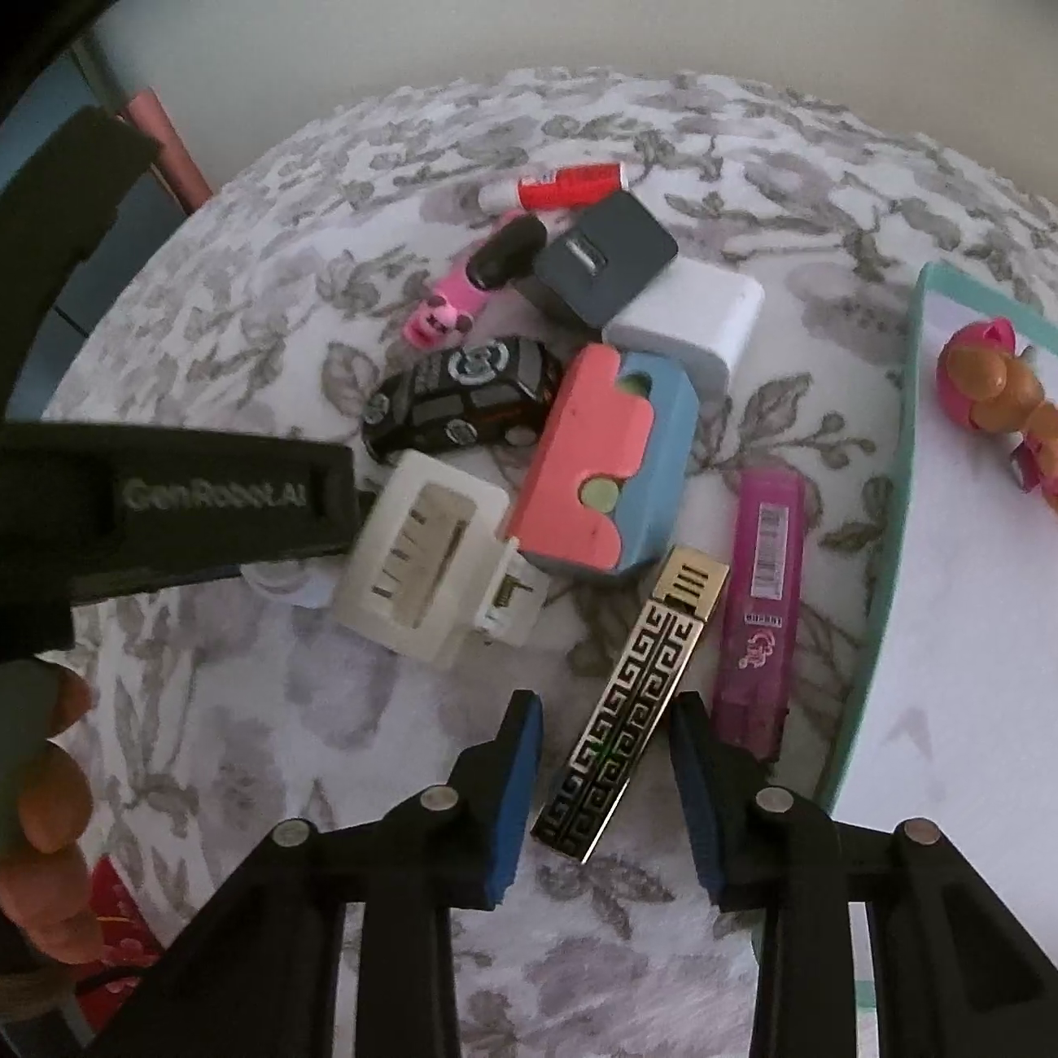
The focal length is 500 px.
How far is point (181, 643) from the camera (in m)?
0.154
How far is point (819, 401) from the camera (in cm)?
14.9
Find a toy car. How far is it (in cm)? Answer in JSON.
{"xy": [479, 395], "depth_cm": 13.9}
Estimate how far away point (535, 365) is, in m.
0.143
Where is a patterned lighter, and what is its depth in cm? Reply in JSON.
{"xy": [592, 780], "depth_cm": 11.1}
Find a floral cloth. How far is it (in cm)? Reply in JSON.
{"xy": [240, 714], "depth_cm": 14.2}
